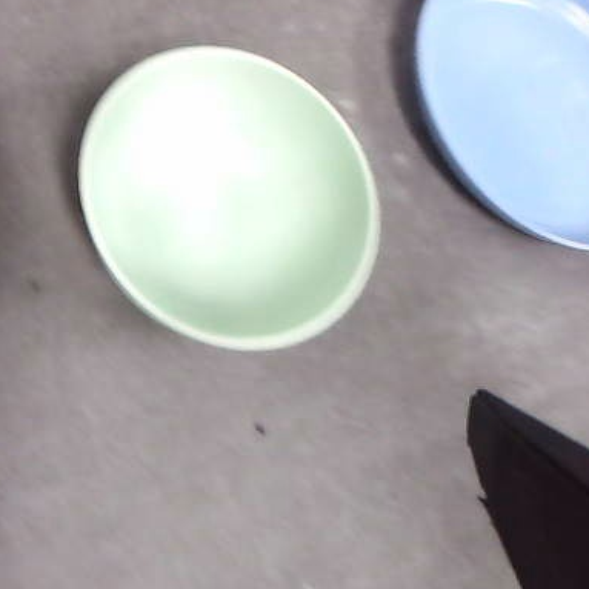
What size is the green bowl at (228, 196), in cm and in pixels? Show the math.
True span: about 14.0 cm
Edge pixels: (138, 63), (318, 333)
Span in the image = sqrt((318 - 138)^2 + (333 - 63)^2) = 324 px
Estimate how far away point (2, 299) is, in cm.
31.2
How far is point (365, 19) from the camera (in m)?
0.428
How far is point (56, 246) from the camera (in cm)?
32.7
